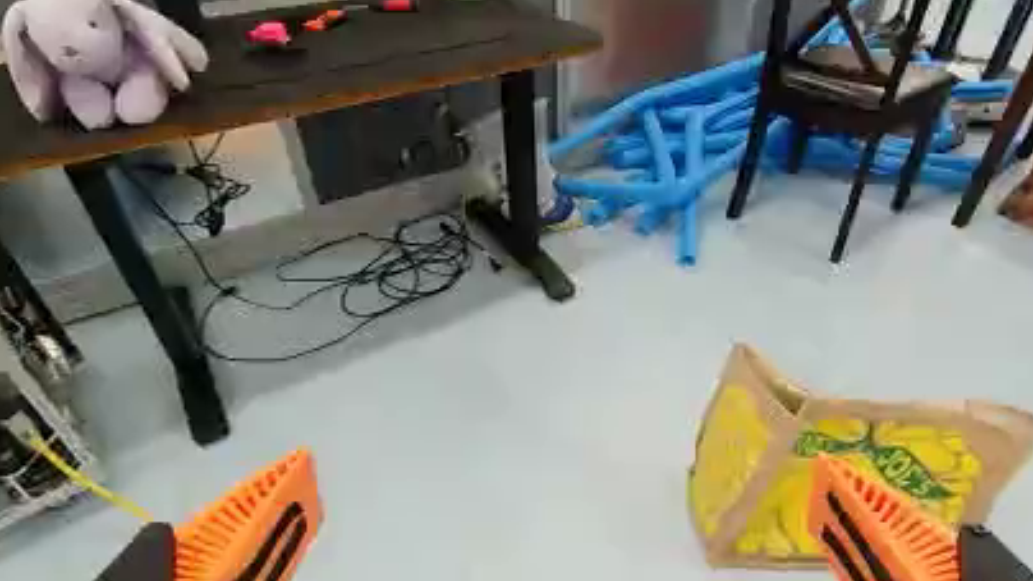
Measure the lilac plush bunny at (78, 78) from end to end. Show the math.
Physical size ≈ 20.9 cm
Endpoints: (50, 120), (131, 2)
Size in the image = sqrt((131 - 50)^2 + (120 - 2)^2) = 143 px
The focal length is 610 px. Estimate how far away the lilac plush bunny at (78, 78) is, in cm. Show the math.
Depth = focal length * physical size / size in the image = 610 * 20.9 / 143 = 89.2 cm
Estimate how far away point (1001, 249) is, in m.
1.85
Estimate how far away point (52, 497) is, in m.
1.06
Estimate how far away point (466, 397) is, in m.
1.38
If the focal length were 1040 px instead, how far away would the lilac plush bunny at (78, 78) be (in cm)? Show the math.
Depth = focal length * physical size / size in the image = 1040 * 20.9 / 143 = 152.0 cm
